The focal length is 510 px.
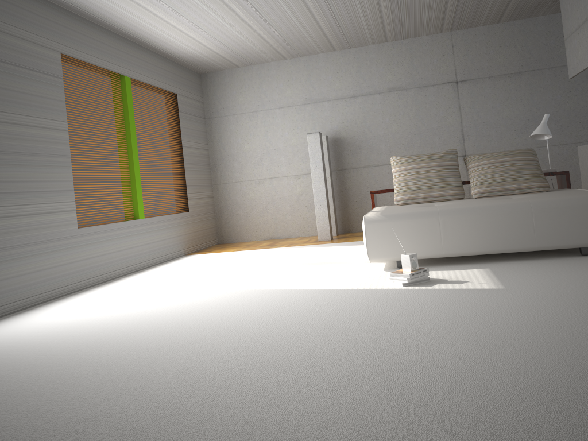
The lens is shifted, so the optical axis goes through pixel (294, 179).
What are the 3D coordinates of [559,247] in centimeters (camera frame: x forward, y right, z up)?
(432, 226, -57)

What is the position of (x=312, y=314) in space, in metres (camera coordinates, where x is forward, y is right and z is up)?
(3.34, 0.12, -0.88)

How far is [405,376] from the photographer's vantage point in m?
2.12

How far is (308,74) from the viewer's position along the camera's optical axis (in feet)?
29.1

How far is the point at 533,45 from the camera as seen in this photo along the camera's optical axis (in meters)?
8.03

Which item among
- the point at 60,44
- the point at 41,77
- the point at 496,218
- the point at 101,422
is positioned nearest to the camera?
the point at 101,422

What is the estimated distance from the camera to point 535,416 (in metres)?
1.67

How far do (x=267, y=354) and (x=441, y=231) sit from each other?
2.44 m

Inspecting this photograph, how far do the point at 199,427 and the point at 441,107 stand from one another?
7.38 metres

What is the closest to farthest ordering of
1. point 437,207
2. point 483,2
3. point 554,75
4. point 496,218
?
point 496,218 < point 437,207 < point 483,2 < point 554,75

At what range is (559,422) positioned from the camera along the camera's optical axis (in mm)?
1612

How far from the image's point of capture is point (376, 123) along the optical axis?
28.2ft

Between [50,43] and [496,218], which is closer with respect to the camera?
[496,218]

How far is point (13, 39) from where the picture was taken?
16.1ft

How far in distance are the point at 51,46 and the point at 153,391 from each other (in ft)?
14.5

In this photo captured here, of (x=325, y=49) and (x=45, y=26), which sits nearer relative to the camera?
(x=45, y=26)

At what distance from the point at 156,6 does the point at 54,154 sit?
2089mm

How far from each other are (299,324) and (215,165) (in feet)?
21.1

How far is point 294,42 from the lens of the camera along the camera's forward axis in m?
8.01

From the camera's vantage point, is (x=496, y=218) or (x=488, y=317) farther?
(x=496, y=218)

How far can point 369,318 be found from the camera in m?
3.09

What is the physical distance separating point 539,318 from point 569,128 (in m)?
6.20

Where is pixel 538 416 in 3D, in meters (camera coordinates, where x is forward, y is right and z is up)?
(1.67, 0.80, -0.78)
